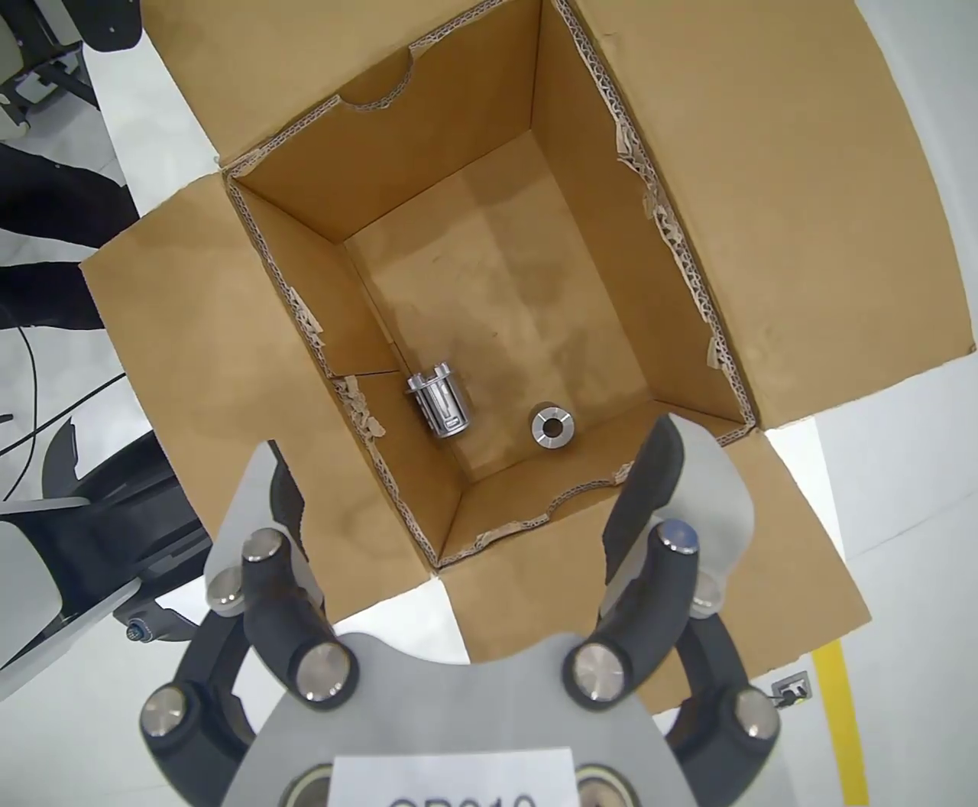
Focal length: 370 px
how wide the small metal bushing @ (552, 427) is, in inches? 1.5 in.
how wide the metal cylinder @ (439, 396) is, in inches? 1.6 in.
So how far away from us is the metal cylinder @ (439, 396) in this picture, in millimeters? 347 mm.
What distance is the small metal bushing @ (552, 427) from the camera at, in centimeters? 34.4 cm.
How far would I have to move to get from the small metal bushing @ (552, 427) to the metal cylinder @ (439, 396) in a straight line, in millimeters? 108 mm.
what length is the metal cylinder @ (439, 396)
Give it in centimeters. 5.9 cm.
